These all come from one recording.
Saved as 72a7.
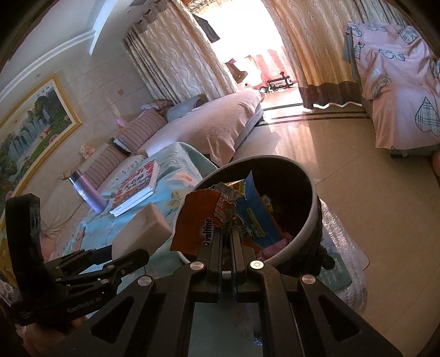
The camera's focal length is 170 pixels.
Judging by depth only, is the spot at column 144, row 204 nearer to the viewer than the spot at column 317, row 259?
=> no
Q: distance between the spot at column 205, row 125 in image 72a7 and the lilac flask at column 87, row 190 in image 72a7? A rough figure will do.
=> about 36 inches
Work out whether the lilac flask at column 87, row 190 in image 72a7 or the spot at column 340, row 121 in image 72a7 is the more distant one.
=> the spot at column 340, row 121 in image 72a7
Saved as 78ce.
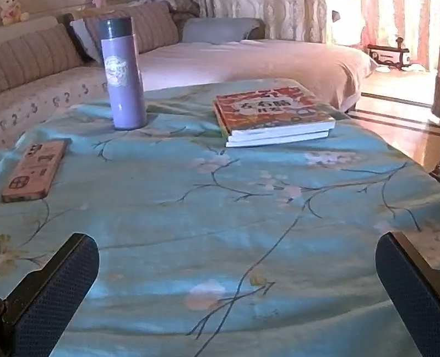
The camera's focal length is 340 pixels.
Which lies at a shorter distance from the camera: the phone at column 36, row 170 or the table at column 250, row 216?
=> the table
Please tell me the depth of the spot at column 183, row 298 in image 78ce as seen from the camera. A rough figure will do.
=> about 10 inches
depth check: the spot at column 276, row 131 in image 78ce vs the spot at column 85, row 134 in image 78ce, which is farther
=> the spot at column 85, row 134 in image 78ce
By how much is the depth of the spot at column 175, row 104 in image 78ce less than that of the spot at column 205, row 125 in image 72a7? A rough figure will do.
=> 19 inches
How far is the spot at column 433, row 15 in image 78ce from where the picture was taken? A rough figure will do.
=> about 95 inches
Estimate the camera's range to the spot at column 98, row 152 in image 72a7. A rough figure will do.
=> about 69 inches
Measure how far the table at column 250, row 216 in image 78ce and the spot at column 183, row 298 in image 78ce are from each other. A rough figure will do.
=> about 5 inches
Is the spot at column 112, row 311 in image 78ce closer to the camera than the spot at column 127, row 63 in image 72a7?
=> yes
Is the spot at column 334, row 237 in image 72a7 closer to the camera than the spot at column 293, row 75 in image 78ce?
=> yes
